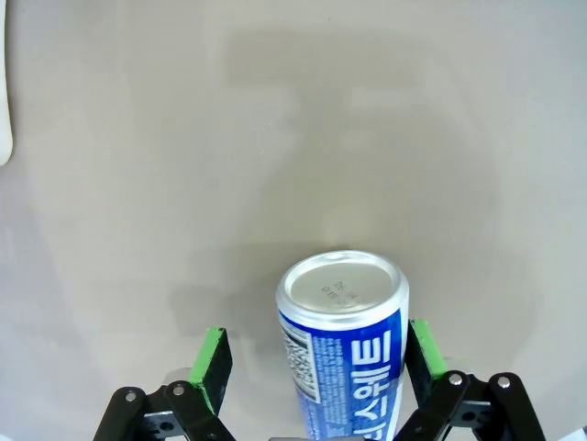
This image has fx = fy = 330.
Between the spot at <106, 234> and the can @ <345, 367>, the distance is 13.4 cm.
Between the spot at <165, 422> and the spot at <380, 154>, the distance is 13.7 cm.
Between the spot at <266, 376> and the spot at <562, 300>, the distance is 21.1 cm.
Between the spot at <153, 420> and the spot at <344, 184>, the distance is 12.2 cm.
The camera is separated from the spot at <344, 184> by 14.6 cm.
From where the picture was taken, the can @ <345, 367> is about 12.1 cm away.
